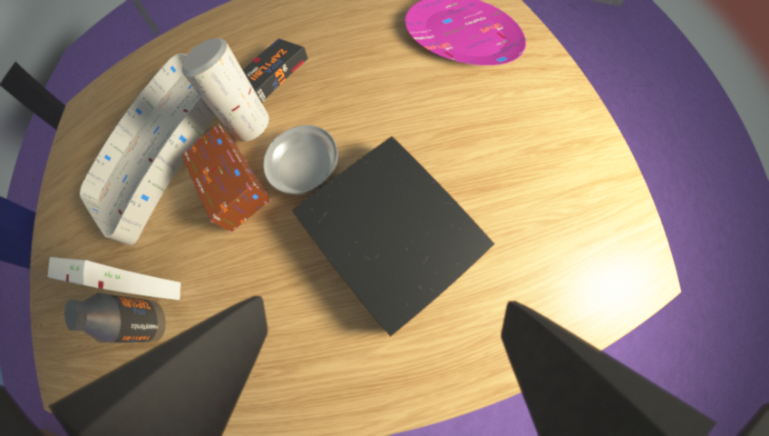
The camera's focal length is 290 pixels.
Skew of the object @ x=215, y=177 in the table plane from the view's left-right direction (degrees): 51 deg
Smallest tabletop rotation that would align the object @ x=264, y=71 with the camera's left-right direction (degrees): 55 deg
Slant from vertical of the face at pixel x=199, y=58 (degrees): 90 deg
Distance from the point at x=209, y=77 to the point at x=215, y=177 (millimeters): 104 mm
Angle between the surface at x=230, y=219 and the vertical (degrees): 0 deg
